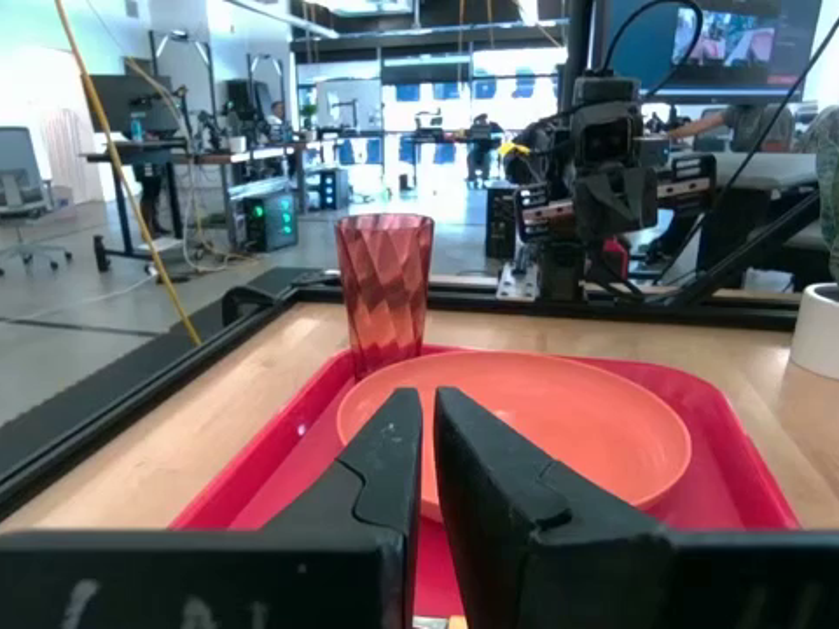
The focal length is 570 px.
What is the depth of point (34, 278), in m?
3.99
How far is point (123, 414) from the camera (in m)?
0.48
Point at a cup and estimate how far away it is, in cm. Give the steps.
Pixel: (385, 241)
Edges: (345, 297), (425, 297)
Size in pixels = 425 − 345 = 80 px
True size ≈ 7.3 cm
Depth = focal length × true size / size in pixels = 570 × 7.3 / 80 = 52.0 cm
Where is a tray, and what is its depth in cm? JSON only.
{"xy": [728, 497], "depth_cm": 37.1}
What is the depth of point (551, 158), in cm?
63.1
